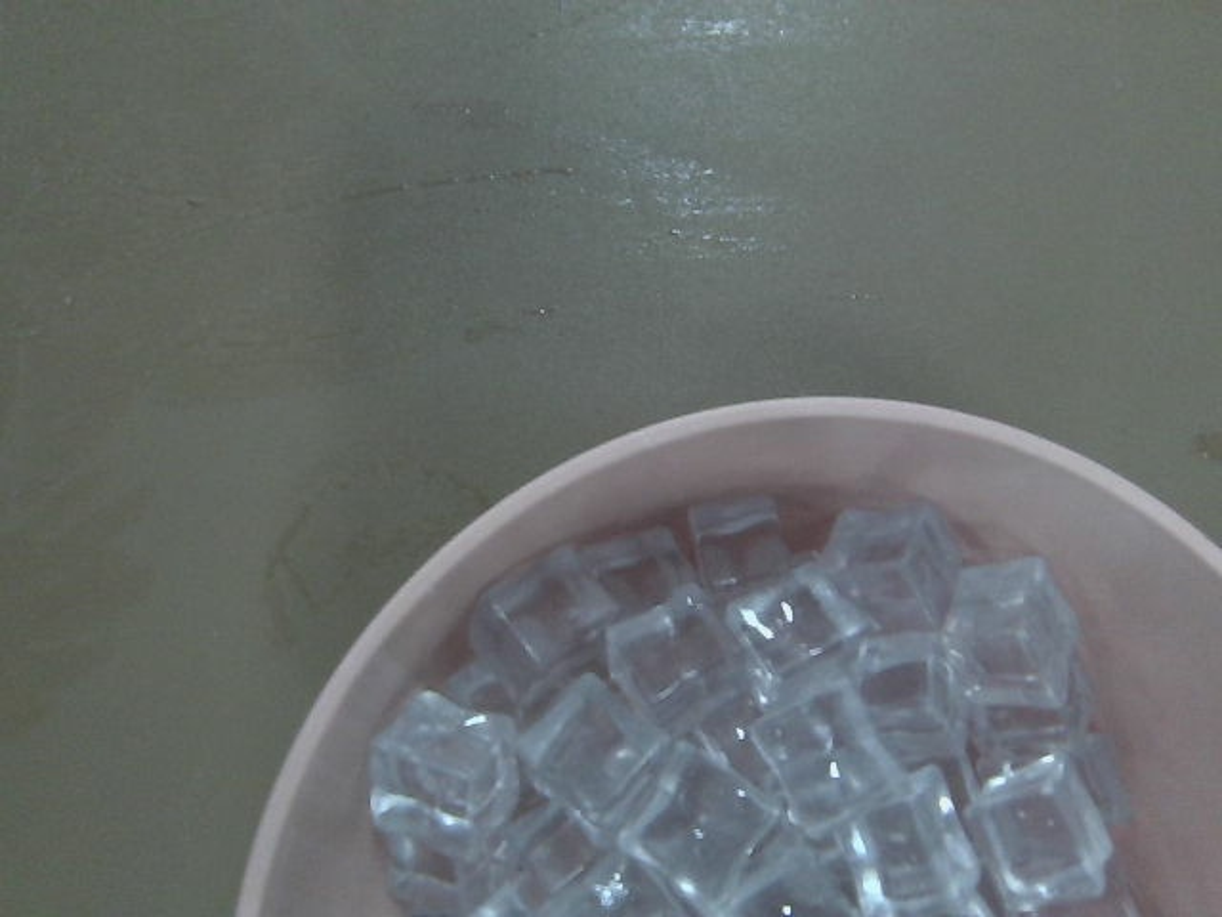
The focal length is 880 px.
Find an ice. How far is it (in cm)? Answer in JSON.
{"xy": [443, 765], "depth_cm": 17.7}
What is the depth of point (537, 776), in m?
0.180
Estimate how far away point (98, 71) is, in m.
0.258
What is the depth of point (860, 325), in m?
0.258
